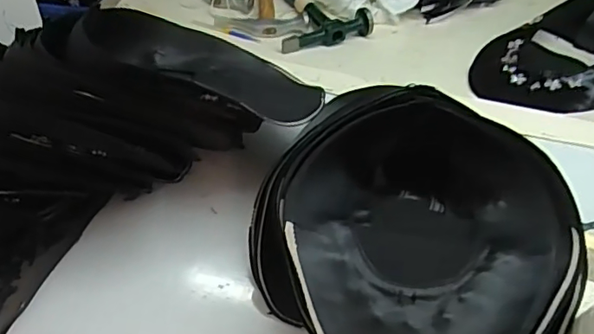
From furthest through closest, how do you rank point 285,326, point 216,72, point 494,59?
point 494,59 → point 216,72 → point 285,326

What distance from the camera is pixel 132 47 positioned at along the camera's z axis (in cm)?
52.9

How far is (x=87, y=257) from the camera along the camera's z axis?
0.425 metres

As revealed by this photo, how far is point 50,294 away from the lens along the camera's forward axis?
0.396m

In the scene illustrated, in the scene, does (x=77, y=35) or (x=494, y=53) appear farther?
(x=494, y=53)

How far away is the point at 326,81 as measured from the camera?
61.3 centimetres

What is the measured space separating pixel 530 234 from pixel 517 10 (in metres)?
0.579

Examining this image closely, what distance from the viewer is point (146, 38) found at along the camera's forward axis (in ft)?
1.758

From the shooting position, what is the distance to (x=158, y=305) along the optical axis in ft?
1.317

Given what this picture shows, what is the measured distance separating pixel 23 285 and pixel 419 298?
1.010ft

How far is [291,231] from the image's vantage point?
38.6 centimetres

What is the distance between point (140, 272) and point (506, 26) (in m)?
0.667

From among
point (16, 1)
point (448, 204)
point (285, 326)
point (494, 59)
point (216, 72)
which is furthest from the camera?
point (494, 59)

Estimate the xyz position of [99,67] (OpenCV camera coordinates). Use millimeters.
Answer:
(-164, -82, 422)

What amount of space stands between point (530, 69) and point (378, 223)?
1.447 ft

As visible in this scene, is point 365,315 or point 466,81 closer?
point 365,315

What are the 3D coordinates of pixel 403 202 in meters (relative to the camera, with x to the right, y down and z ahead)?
(0.085, 0.030, 0.443)

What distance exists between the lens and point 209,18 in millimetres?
829

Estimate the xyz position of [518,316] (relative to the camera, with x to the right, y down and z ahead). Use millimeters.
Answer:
(135, 93, 337)

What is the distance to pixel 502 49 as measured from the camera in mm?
794

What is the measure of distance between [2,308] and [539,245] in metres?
0.402

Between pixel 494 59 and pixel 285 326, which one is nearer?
pixel 285 326

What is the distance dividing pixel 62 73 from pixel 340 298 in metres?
0.282
